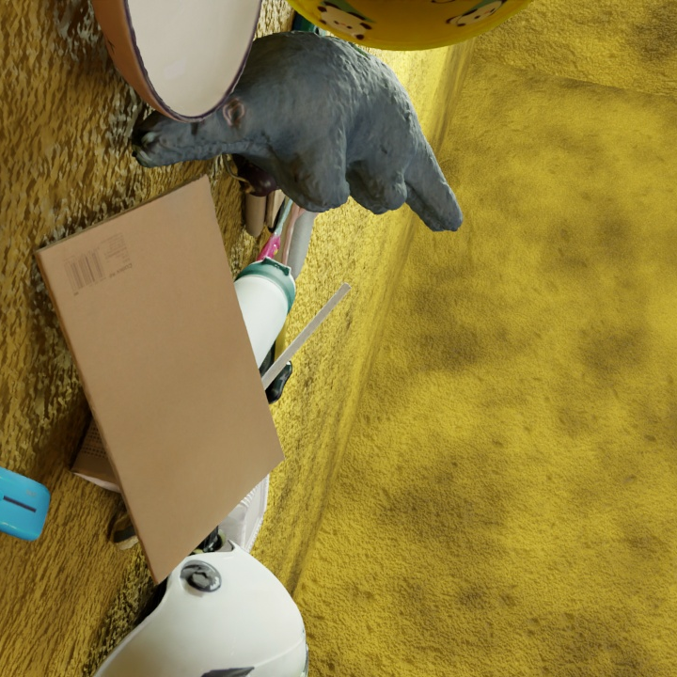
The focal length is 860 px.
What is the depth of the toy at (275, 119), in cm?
61.9
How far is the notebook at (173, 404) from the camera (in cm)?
53.4
